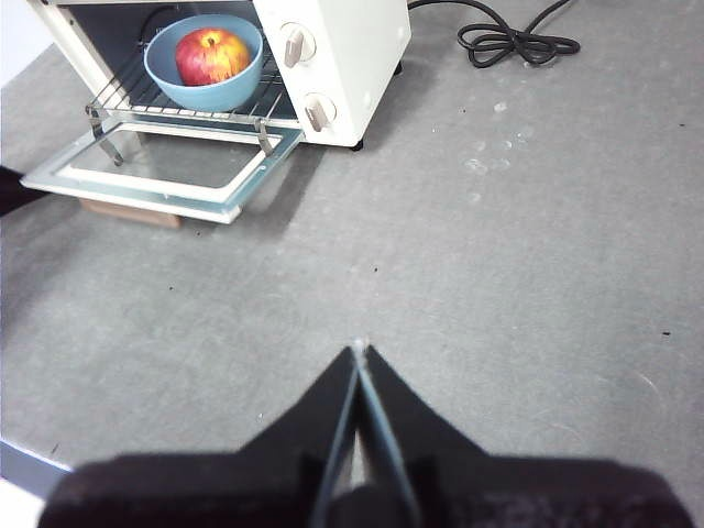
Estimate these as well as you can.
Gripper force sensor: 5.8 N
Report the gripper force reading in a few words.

5.8 N

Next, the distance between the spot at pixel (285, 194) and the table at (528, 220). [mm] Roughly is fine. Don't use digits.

two hundred sixty-four millimetres

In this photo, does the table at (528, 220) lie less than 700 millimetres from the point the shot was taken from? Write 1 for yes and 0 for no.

1

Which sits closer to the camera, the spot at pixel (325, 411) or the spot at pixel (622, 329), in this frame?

the spot at pixel (325, 411)

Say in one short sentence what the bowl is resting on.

The bowl is resting on the wire rack of the toaster oven.

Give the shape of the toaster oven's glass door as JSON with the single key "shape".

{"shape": "rectangular"}

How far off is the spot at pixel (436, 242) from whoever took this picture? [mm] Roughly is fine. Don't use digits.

four hundred eighty-four millimetres

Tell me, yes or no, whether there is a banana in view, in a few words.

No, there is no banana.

